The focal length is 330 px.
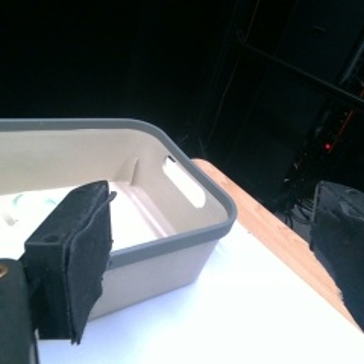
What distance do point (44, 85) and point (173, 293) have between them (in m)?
0.96

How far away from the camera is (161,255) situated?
9.86 inches

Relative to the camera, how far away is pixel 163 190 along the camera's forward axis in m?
0.40

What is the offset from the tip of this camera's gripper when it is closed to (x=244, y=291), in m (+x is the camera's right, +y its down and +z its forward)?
(0.057, 0.109, 0.233)

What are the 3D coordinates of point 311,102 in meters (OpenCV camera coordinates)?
(0.552, -0.339, 1.398)

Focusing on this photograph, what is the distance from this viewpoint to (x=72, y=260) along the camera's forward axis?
0.07 m

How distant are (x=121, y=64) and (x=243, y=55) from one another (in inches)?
19.30

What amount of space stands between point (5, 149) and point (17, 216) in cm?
7.0

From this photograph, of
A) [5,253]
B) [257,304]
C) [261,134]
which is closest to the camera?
[5,253]

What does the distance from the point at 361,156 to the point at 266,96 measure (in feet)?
2.35

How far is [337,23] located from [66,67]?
1.01 metres

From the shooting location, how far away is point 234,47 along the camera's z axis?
133.4cm

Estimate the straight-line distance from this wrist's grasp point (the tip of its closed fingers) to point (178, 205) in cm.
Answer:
26.7

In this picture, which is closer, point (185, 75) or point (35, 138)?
point (35, 138)

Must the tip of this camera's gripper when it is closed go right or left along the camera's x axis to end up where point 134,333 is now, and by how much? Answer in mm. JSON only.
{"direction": "left", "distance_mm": 49}

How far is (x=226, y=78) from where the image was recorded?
4.653ft

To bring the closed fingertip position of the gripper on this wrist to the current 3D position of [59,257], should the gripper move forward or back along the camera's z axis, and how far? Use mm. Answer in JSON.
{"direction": "back", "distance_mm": 46}

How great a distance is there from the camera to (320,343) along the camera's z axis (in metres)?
0.32

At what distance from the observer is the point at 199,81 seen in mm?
1431

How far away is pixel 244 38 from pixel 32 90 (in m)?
0.83

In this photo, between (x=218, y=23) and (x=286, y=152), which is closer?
(x=218, y=23)

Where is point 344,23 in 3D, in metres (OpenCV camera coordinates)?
(0.616, -0.600, 1.235)

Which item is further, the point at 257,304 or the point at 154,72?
the point at 154,72

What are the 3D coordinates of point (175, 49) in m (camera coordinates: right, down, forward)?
(-0.026, -0.515, 1.275)

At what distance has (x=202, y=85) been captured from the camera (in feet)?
4.68

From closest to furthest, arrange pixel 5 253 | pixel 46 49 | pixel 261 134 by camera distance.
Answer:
pixel 5 253, pixel 46 49, pixel 261 134

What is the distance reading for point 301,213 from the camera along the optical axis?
1845 mm
